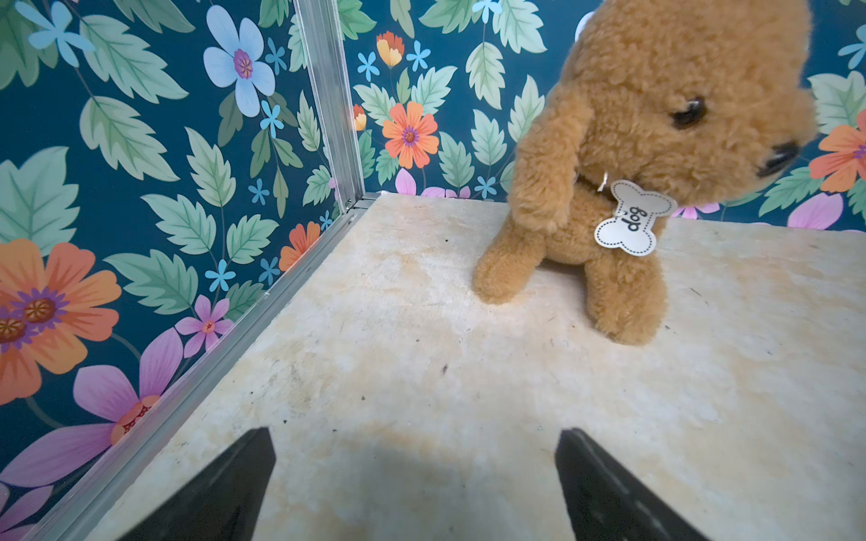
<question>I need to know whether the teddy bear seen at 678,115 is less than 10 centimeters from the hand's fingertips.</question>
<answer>No</answer>
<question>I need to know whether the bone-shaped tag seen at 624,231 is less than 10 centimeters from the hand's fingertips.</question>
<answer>No</answer>
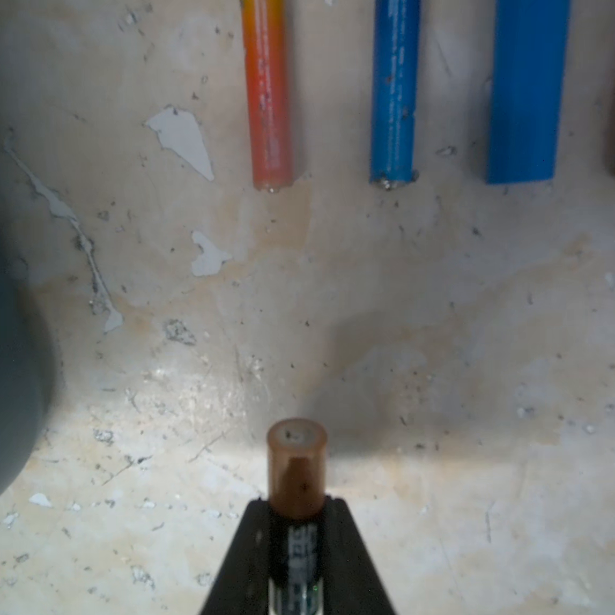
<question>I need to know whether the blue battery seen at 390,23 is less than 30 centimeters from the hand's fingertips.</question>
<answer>Yes</answer>
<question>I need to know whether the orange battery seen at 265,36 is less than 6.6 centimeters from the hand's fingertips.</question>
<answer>No</answer>
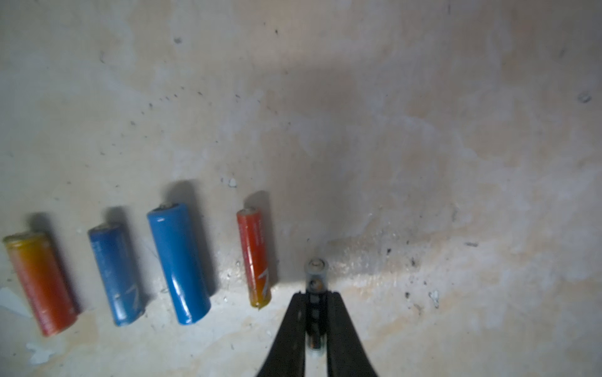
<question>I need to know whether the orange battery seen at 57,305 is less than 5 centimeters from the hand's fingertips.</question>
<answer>No</answer>
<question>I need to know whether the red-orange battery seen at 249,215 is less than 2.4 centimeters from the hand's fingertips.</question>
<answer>No</answer>
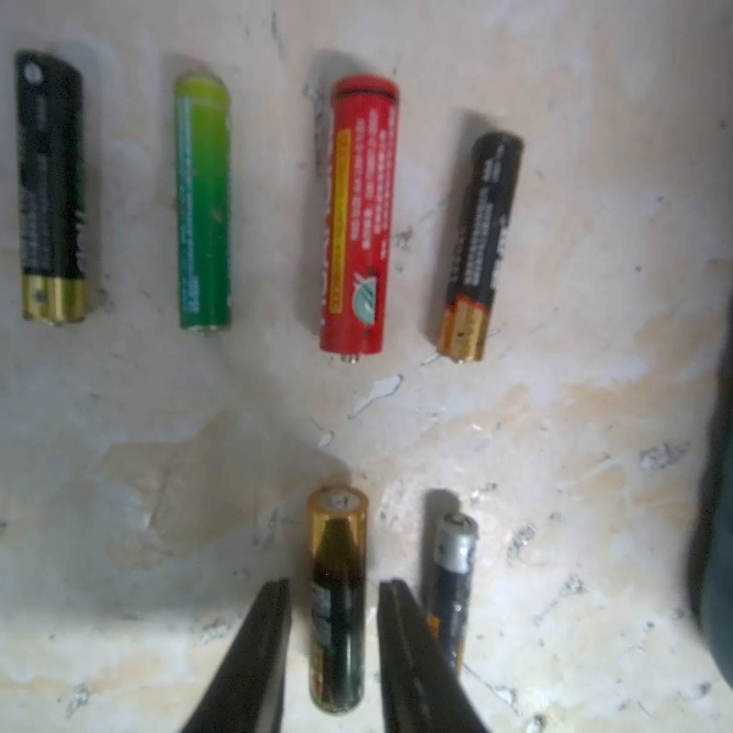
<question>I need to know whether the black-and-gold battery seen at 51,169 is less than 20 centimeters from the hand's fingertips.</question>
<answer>Yes</answer>
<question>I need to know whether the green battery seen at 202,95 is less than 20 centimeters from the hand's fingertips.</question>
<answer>Yes</answer>
